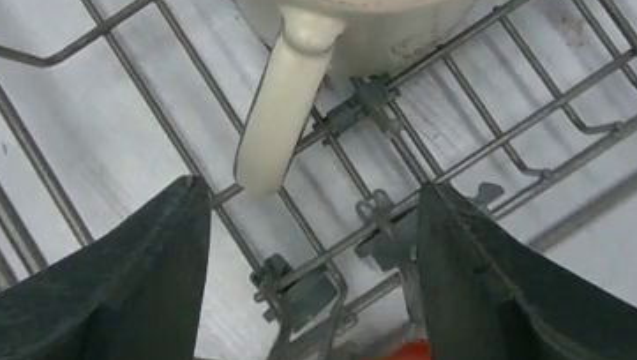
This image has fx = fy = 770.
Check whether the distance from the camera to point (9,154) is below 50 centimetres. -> Yes
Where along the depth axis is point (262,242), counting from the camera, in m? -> 0.352
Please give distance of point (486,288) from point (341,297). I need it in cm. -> 21.6
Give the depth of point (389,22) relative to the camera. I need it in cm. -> 21.2
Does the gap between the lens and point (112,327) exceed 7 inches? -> No
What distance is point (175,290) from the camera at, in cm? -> 11.8
